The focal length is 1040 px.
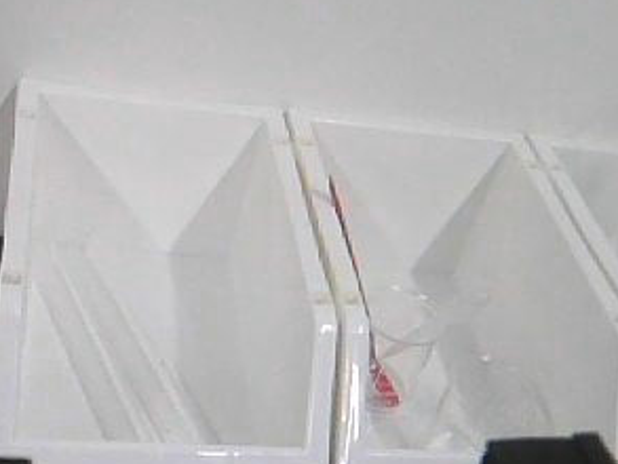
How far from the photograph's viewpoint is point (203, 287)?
64.0cm

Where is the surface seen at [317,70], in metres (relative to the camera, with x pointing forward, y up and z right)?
(0.619, 0.096, 0.005)

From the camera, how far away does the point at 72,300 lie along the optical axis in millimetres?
606

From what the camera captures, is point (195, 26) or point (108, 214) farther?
point (108, 214)

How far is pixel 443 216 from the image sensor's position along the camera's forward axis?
2.252 ft

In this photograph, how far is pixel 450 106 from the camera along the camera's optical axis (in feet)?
2.134

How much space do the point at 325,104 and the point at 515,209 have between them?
132 millimetres

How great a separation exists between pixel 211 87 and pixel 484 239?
19.8cm

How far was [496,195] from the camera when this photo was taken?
2.168 ft

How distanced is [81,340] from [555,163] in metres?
0.308

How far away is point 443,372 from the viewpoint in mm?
638

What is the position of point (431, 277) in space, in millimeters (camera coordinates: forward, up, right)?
(697, -31, 81)

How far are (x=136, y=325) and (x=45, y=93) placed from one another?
5.69 inches

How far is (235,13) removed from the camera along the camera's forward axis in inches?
23.08

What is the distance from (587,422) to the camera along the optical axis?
0.549 m

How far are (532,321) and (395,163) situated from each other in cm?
13.1

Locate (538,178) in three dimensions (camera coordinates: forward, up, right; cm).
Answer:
(63.5, 3.2, 13.8)

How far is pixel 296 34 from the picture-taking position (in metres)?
0.602

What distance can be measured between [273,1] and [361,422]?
0.802 ft
